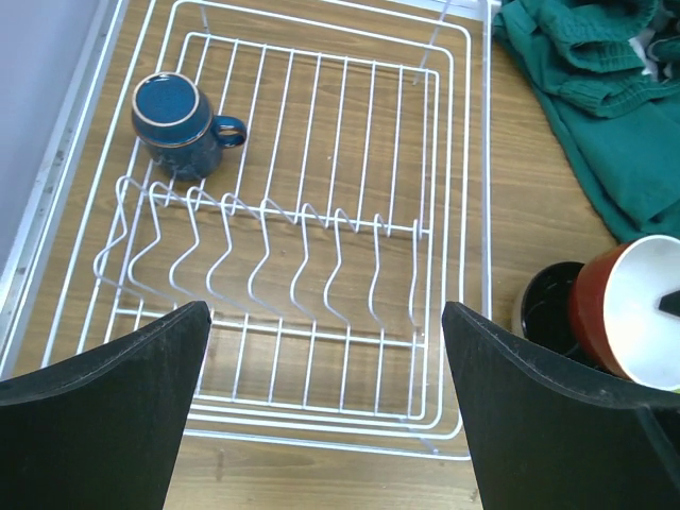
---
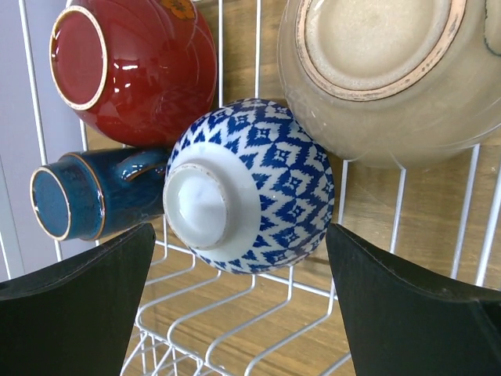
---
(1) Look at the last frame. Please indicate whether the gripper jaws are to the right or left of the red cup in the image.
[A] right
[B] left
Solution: A
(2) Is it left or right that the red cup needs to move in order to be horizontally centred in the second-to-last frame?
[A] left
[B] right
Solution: A
